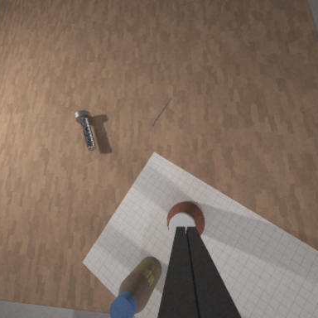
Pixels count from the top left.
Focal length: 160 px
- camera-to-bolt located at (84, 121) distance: 40.1 cm
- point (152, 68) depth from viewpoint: 41.8 cm
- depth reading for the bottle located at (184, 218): 17.8 cm
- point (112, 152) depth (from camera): 39.0 cm
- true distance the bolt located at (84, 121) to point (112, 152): 10.4 cm
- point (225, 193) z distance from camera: 30.4 cm
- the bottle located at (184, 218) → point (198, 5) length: 55.4 cm
